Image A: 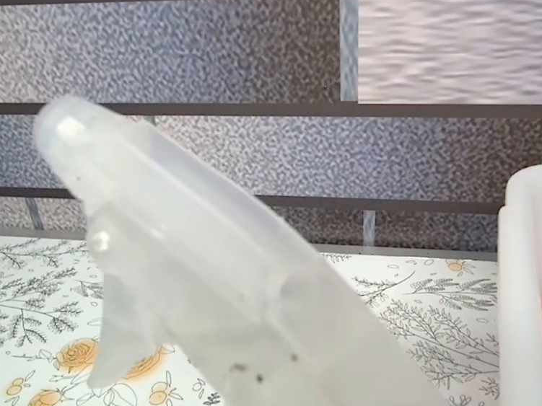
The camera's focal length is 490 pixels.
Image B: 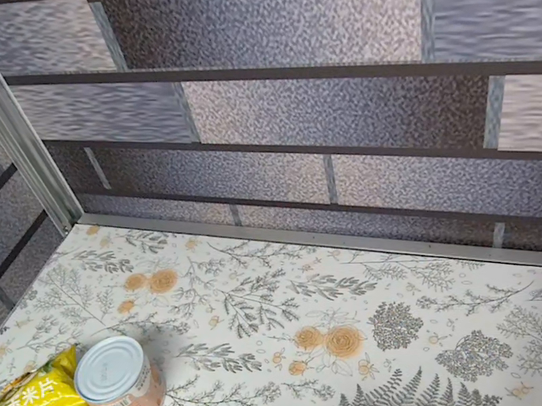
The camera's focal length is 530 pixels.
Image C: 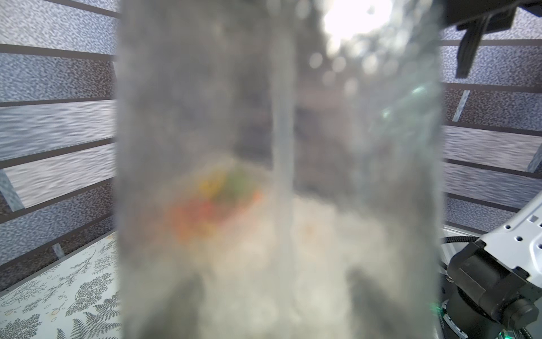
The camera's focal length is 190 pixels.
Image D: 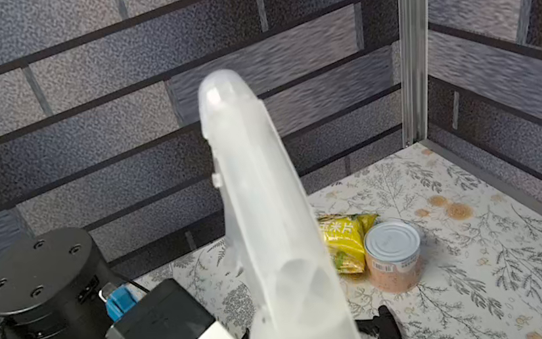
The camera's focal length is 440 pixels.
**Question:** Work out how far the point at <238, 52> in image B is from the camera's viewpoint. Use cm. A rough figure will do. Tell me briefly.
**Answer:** About 61 cm.

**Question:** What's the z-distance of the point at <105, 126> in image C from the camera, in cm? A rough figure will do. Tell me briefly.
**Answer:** About 47 cm from the camera.

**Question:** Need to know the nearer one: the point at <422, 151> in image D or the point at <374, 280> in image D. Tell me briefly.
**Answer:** The point at <374, 280> in image D.

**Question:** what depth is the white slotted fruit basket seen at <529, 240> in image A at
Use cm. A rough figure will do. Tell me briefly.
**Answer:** Estimated at 23 cm.

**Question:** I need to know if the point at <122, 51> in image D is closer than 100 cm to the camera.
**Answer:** Yes.

